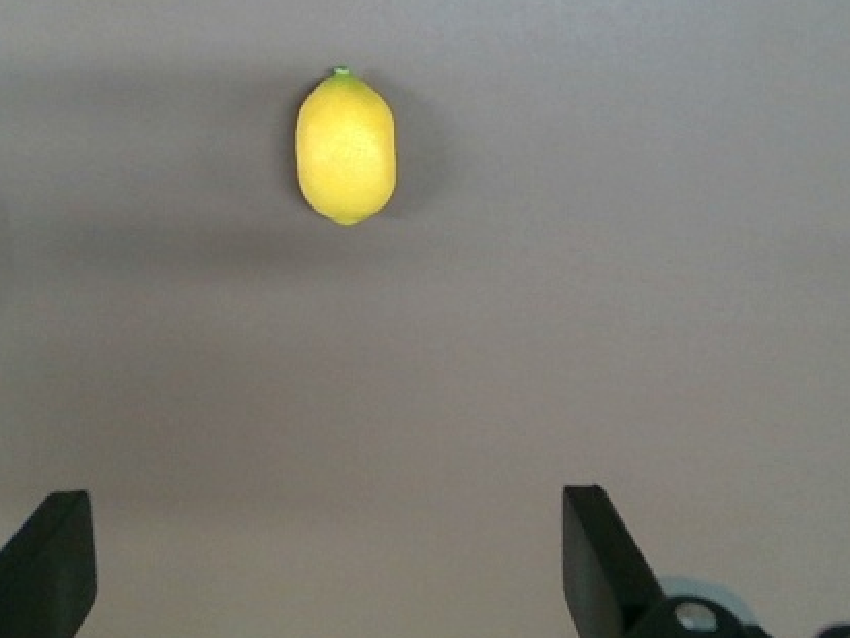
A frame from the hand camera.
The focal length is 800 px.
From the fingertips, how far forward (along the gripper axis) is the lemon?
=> 30.3 cm
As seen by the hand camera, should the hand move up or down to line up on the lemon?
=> Up
